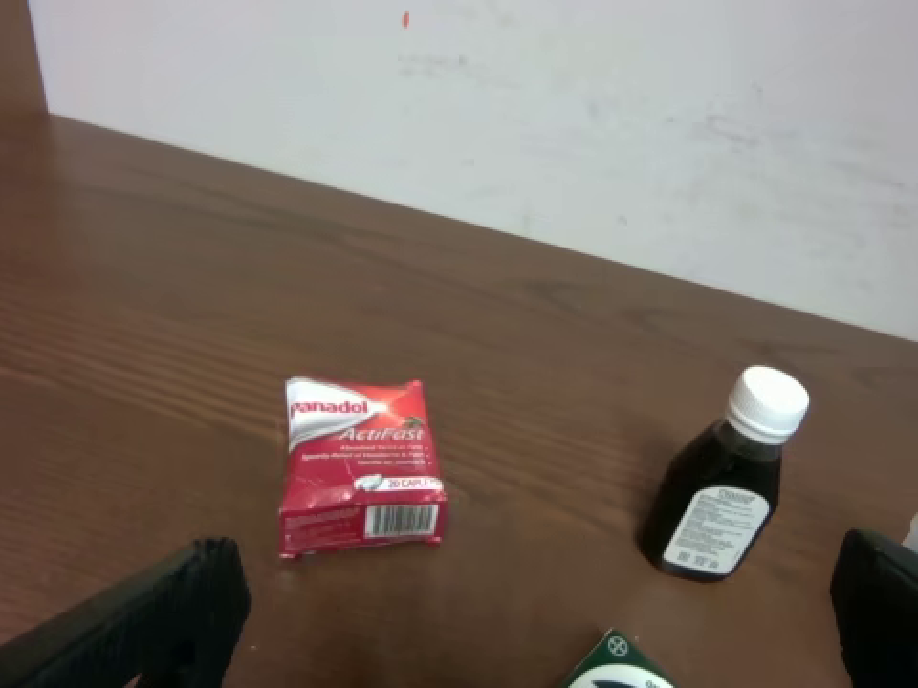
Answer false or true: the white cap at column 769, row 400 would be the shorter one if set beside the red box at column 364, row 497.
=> true
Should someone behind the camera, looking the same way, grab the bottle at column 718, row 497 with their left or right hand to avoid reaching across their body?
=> right
